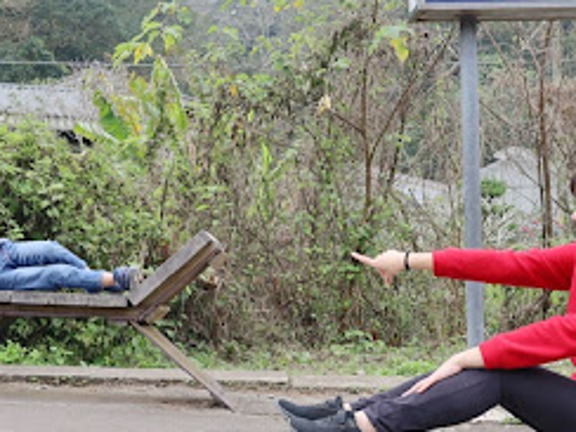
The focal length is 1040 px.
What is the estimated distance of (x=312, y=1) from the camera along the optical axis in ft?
26.5

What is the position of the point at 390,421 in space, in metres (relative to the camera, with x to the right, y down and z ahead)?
(0.27, 0.55, 2.83)

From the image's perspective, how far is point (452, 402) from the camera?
9.47 feet

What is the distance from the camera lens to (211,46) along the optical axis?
7.74 metres

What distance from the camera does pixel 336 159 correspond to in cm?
771

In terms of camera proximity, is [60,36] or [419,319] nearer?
[419,319]

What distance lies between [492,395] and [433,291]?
4784 millimetres

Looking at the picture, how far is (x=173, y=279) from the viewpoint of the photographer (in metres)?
4.70

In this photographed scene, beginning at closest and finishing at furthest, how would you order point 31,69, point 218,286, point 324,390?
point 324,390 < point 218,286 < point 31,69

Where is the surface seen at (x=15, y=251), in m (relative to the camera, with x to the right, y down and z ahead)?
(-1.38, 0.18, 5.21)

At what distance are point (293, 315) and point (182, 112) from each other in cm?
165

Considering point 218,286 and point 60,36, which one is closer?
point 218,286

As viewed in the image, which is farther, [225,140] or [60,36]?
[60,36]

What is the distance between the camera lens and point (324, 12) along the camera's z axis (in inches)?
309

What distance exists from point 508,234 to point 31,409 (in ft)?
15.4

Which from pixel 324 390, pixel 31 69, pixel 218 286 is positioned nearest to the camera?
pixel 324 390

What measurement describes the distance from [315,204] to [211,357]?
1.54m

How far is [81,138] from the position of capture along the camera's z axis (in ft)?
24.8

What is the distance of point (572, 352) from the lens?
9.36 ft

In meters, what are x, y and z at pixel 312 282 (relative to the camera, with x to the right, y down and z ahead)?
(0.17, 0.47, 7.53)

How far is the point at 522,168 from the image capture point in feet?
27.7

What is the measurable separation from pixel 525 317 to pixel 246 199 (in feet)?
6.96

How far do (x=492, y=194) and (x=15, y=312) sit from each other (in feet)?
15.1
